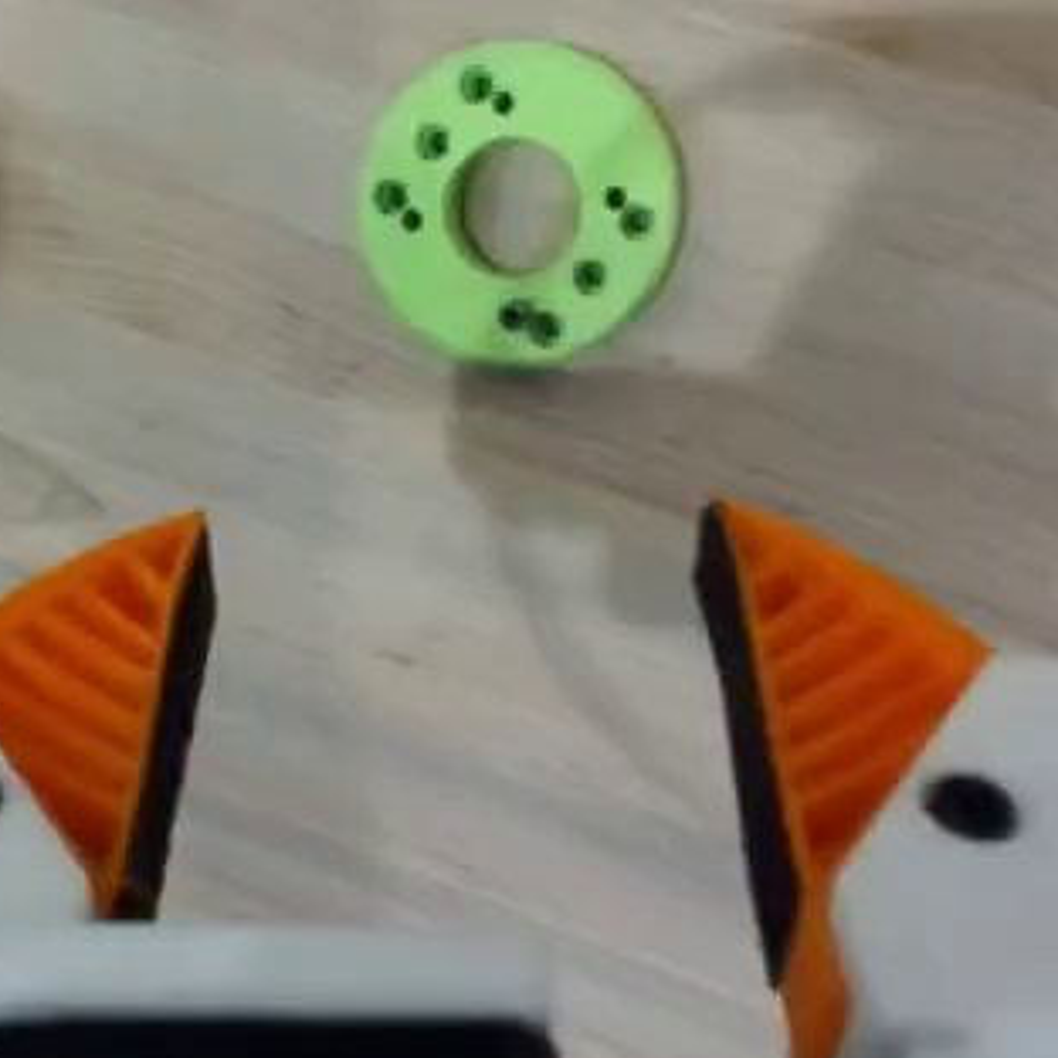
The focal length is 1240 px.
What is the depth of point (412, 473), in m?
0.386
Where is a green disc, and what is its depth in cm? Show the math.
Location: (513, 89)
Opposite edges: (403, 318), (633, 88)
Span in pixels = sqrt((633 - 403)^2 + (318 - 88)^2) = 325 px
Physical span: about 8.8 cm
Distance = focal length * physical span / span in pixels = 1240 * 8.8 / 325 = 33.6 cm
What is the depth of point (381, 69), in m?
0.360
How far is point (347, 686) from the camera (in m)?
0.408
